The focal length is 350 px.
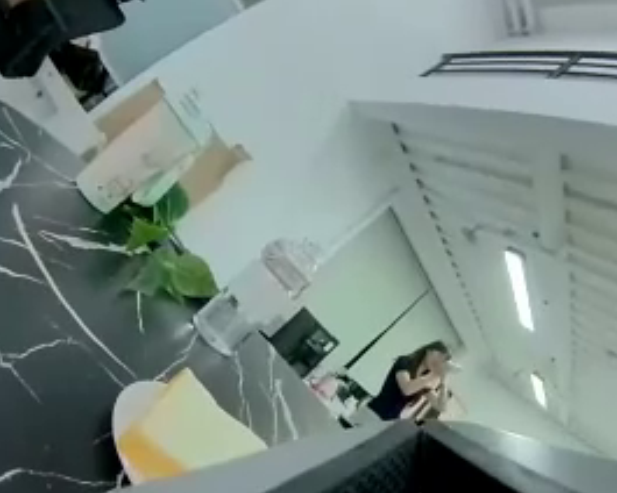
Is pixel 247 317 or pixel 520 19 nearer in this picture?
pixel 247 317

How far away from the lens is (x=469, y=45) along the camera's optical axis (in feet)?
11.52

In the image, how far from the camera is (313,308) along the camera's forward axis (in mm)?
4070

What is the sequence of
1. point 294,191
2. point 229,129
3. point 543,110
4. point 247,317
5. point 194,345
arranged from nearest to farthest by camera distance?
1. point 194,345
2. point 247,317
3. point 543,110
4. point 229,129
5. point 294,191

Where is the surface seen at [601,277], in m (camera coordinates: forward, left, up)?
(2.149, -2.302, -0.254)

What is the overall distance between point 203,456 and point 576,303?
350.8 cm

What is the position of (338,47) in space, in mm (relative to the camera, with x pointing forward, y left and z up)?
(3075, -203, 1861)

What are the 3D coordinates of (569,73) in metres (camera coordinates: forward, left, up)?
(1.998, -1.870, 1.365)

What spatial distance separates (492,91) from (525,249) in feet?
4.51

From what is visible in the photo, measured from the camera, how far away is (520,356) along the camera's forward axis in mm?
4388

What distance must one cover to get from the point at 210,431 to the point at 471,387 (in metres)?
6.22

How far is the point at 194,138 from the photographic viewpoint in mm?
501

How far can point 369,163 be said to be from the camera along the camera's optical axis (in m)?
3.62

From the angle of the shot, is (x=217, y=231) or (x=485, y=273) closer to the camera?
(x=217, y=231)

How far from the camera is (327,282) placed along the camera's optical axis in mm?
4044

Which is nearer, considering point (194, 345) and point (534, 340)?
point (194, 345)

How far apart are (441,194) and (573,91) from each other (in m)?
2.08

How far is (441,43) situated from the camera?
11.145 feet

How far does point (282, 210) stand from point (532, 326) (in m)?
2.79

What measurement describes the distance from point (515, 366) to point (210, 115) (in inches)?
211.25

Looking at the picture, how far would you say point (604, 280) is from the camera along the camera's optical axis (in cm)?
214.0

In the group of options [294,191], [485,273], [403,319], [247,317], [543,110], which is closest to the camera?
[247,317]

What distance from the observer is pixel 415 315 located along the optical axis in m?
4.83
